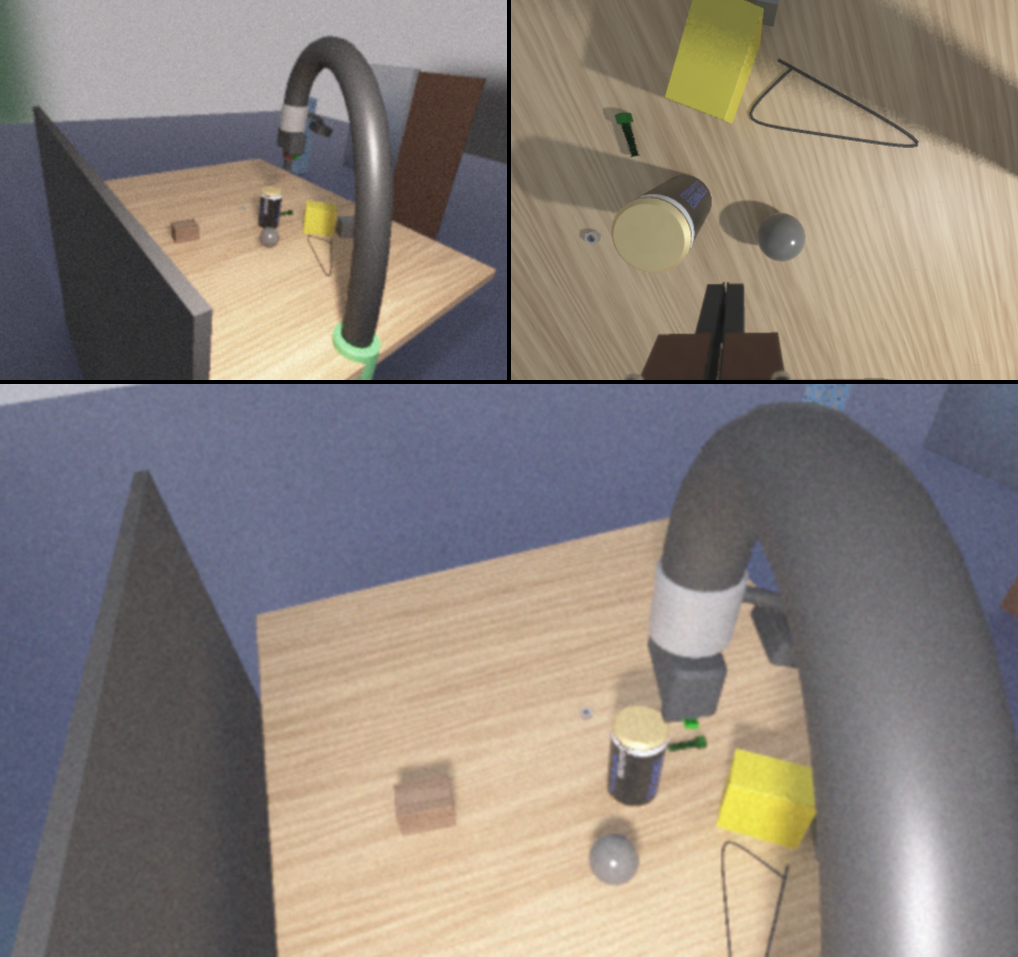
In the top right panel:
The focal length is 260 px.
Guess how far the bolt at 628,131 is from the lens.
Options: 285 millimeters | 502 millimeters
285 millimeters
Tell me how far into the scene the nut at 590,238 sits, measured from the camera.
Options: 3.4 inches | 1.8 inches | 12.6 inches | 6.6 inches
12.6 inches
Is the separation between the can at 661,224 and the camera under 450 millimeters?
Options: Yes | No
Yes
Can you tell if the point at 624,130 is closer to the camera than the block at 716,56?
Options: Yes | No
No
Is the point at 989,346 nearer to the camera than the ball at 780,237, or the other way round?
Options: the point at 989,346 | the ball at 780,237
the ball at 780,237
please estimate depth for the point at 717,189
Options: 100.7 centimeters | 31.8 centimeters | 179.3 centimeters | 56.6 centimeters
31.8 centimeters
